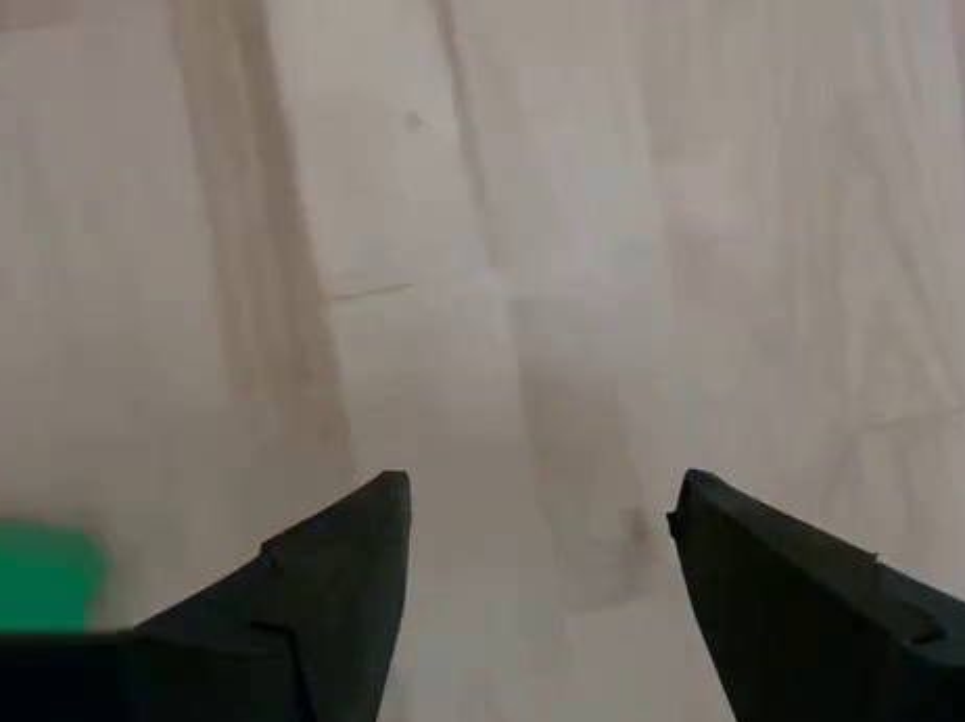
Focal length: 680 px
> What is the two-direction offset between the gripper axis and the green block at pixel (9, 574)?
11.7 cm left, 3.8 cm down
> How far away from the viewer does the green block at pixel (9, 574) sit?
15.0 cm
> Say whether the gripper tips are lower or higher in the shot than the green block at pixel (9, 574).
higher
